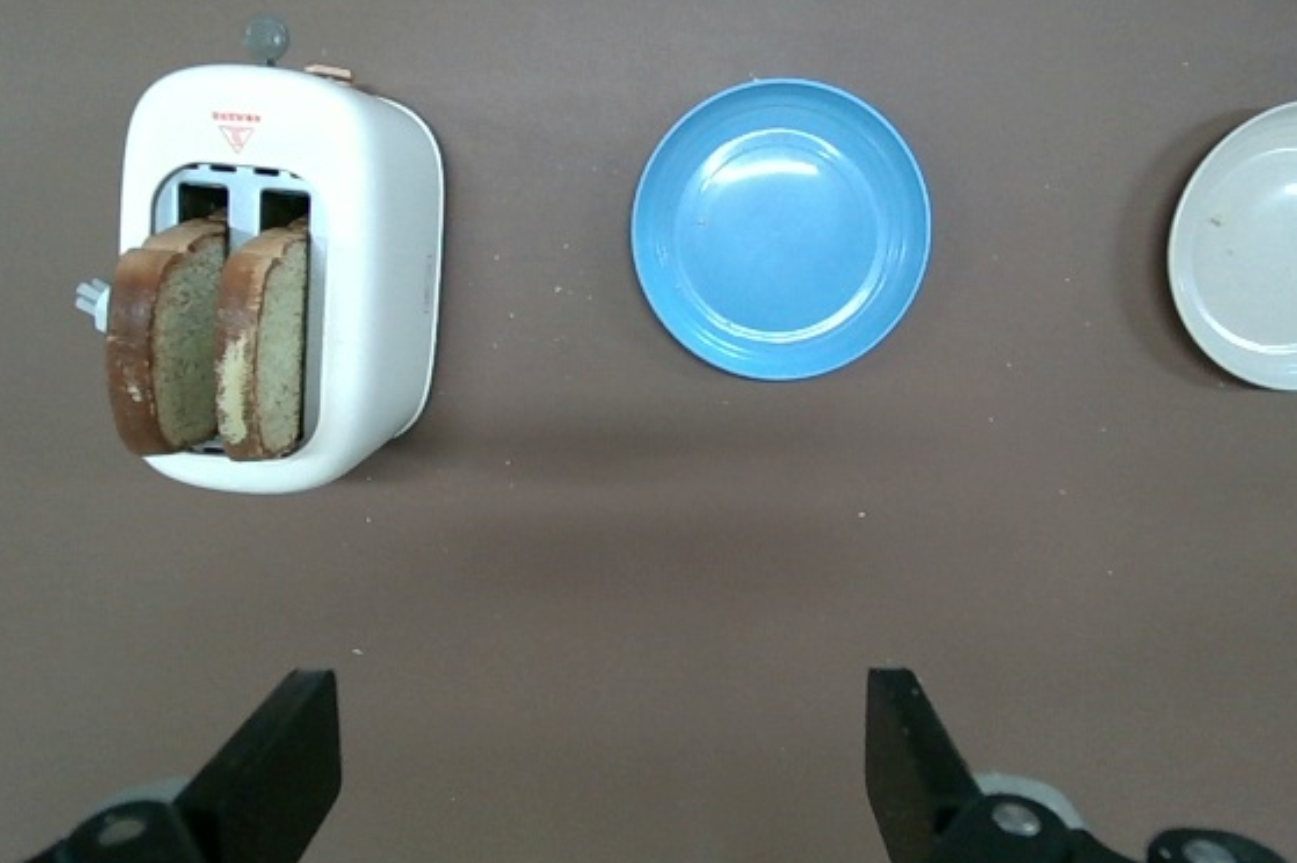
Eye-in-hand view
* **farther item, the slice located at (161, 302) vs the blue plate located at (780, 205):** blue plate
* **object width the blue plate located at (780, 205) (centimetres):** 19.7
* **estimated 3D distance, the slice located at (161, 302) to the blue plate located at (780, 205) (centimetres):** 37.7
